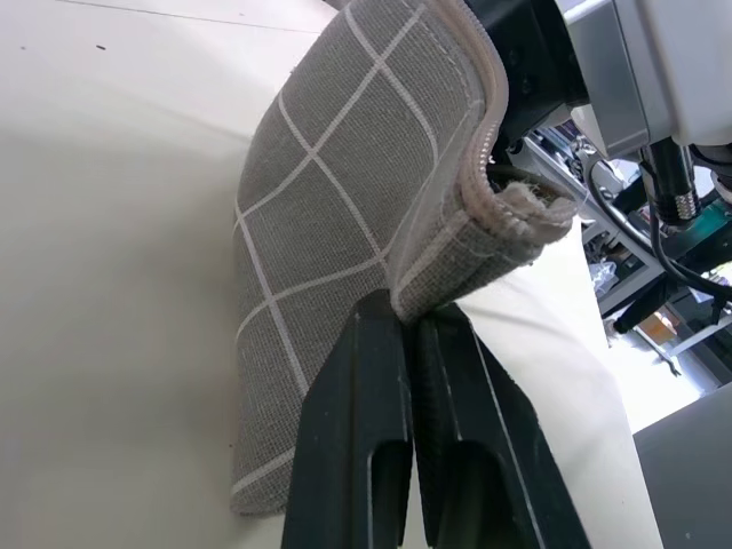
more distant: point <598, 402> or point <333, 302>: Point <598, 402>.
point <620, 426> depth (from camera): 320 mm.
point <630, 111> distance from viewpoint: 106 mm.
